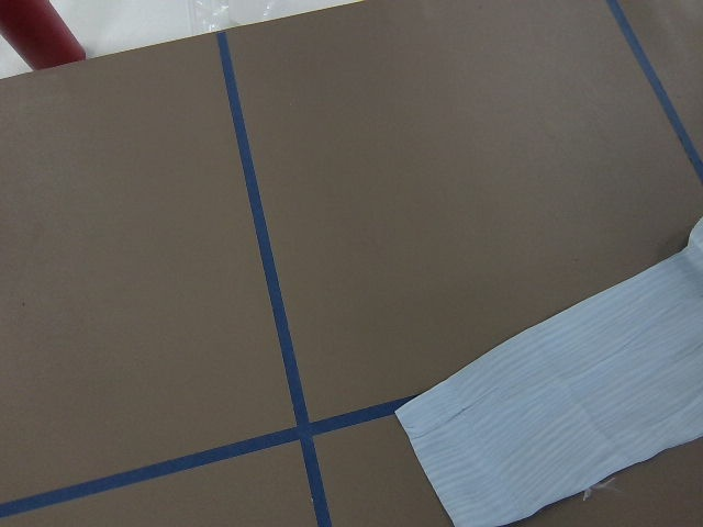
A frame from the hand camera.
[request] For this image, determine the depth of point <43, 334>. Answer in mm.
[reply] about 427 millimeters
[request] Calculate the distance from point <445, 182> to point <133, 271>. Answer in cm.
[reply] about 28.8 centimeters
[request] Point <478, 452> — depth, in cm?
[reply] about 39.3 centimeters
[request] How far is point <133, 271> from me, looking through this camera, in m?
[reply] about 0.443 meters
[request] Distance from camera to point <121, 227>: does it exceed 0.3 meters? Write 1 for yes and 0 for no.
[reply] 1
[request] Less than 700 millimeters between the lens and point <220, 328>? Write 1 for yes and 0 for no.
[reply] 1
